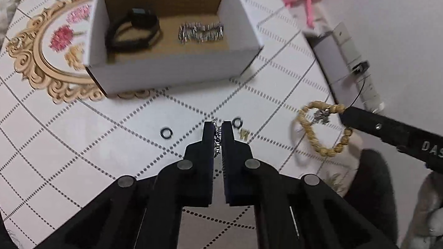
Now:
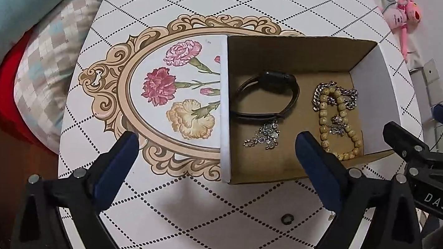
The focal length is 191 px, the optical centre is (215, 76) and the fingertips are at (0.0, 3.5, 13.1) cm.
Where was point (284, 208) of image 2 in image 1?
[161, 123]
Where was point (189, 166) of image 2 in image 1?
[79, 91]
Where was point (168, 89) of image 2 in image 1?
[67, 38]
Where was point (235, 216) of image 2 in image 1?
[117, 132]
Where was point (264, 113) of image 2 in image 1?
[131, 40]
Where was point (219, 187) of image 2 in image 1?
[102, 106]
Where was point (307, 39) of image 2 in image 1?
out of view
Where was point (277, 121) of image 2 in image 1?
[146, 50]
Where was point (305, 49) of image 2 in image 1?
out of view
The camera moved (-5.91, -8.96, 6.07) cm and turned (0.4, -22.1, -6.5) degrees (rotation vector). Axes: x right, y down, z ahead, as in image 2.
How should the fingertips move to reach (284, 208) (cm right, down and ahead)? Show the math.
Match in image 1: (161, 123)
Lens distortion: too large to triangulate
Depth: about 16.0 cm
Right of the camera: about 7.4 cm
Down from the camera: about 14.2 cm
Offset = (right, down, depth) - fingertips = (7.4, 14.2, 16.0) - (0.0, 3.5, 13.1) = (7.4, 10.7, 2.9) cm
If I closed now, would that point be between the fingertips? no
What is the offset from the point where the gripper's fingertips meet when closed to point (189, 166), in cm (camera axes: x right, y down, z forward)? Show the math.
Match in image 1: (79, 91)
Lens distortion: too large to triangulate
Depth: about 18.7 cm
Right of the camera: about -2.8 cm
Down from the camera: about 9.6 cm
Offset = (right, down, depth) - fingertips = (-2.8, 9.6, 18.7) - (0.0, 3.5, 13.1) = (-2.8, 6.1, 5.6) cm
If I closed now, would that point be between the fingertips? no
